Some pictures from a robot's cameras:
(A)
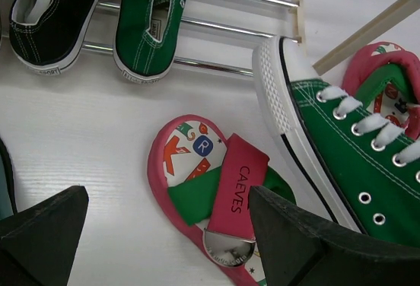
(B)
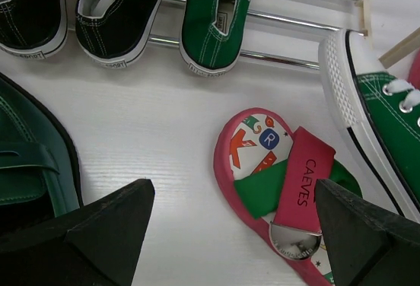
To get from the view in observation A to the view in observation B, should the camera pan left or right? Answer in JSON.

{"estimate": "left"}

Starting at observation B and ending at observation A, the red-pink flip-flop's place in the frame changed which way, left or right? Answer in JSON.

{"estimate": "left"}

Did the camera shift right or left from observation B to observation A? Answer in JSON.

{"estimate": "right"}

